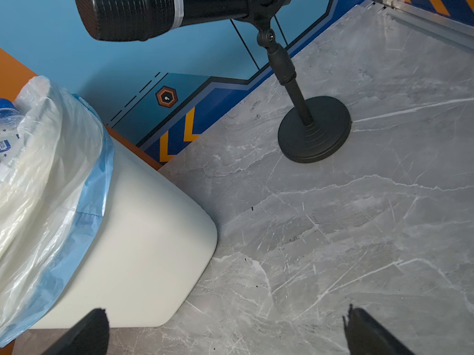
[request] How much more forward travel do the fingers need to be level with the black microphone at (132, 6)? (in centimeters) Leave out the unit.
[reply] 13.8
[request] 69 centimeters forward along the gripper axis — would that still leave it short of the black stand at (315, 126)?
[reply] No.
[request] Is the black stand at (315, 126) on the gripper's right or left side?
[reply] right
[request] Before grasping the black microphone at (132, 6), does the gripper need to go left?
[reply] Yes.
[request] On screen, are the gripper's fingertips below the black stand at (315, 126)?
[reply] Yes.
